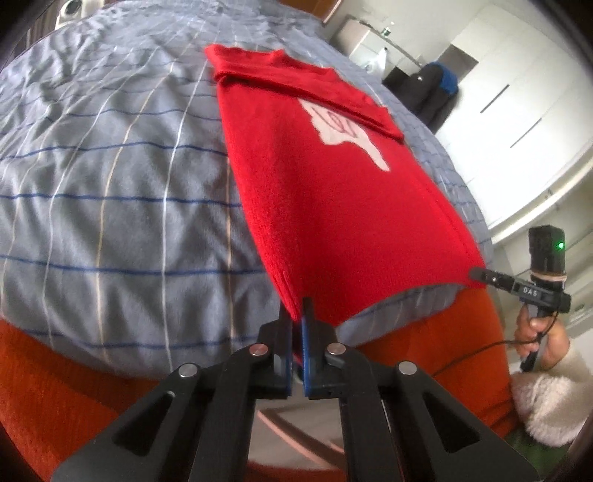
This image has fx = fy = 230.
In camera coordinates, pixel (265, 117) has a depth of 21 cm.
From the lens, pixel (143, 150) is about 14 cm away.
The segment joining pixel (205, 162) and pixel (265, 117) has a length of 9 cm.
